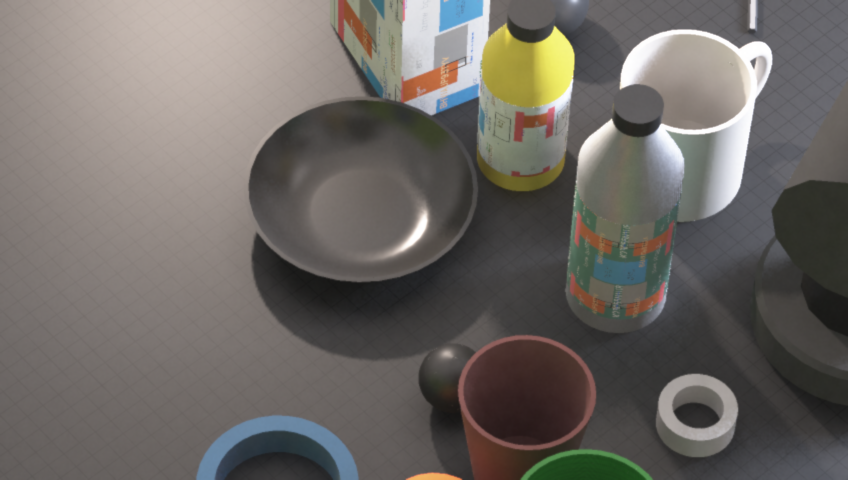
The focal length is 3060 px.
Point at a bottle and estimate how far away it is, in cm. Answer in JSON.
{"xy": [525, 99], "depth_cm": 192.7}
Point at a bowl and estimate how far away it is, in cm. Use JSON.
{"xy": [360, 189], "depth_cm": 199.6}
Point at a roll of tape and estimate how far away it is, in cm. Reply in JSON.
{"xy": [701, 394], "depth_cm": 189.8}
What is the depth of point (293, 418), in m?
1.864
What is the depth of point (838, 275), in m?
1.826
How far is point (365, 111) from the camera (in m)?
2.012
